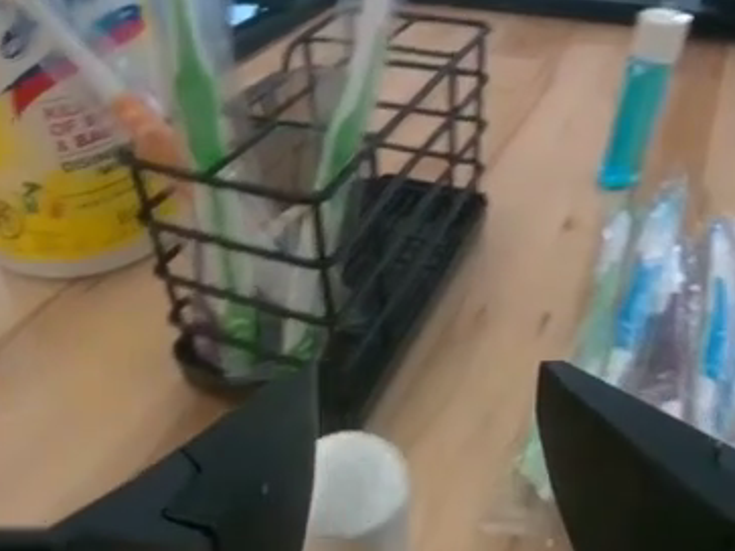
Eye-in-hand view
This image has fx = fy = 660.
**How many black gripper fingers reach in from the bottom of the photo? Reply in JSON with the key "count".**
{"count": 2}

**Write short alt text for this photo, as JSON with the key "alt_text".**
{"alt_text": "A robot gripper over a wooden surface with wrapped toothbrushes, a black wire basket and a small bottle of blue-green liquid"}

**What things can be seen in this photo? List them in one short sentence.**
There are wrapped toothbrushes, a black wire basket, a white and yellow tub, a bottle of blue-green liquid, a white cap and black gripper fingers on or above a wooden surface.

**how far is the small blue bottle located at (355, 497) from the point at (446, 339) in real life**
16.0 cm.

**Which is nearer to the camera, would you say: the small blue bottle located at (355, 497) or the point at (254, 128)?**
The small blue bottle located at (355, 497).

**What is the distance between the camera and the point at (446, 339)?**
27.3 cm.

